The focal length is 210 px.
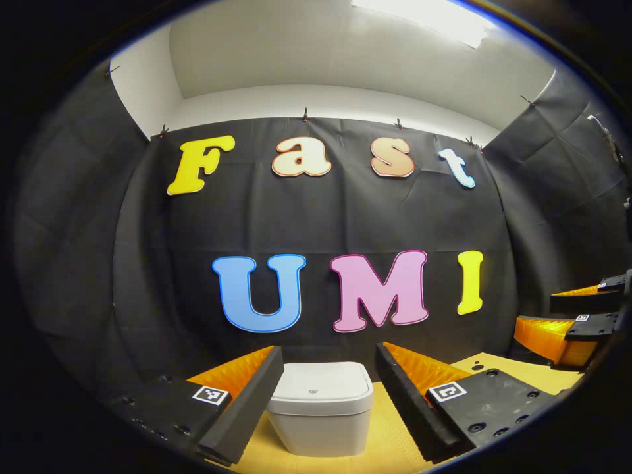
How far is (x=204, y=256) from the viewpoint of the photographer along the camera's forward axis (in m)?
0.704

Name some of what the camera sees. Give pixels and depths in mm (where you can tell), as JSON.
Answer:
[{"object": "black cloth wall", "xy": [334, 218], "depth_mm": 746}, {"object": "bright ceiling light panel", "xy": [426, 16]}, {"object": "bench", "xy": [390, 444]}]

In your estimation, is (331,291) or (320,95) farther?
(320,95)

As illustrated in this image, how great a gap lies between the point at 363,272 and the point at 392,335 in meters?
0.294

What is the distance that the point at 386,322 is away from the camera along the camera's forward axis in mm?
662

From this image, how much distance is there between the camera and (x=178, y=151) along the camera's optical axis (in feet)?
2.676

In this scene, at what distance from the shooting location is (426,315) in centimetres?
66.2

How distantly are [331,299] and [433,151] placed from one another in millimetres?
914

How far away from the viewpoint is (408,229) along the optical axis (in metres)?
0.739

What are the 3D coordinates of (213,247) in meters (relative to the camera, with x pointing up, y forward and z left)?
(-0.043, 0.710, 0.378)

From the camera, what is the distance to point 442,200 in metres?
0.764

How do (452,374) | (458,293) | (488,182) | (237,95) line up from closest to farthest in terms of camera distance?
(452,374), (458,293), (488,182), (237,95)

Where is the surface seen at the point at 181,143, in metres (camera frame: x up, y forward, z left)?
(0.561, 0.834, 0.714)

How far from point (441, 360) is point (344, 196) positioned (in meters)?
0.878

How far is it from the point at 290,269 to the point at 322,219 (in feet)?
0.747

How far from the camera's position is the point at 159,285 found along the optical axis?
68.2cm

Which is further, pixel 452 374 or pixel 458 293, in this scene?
pixel 458 293

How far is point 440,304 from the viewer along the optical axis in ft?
2.194
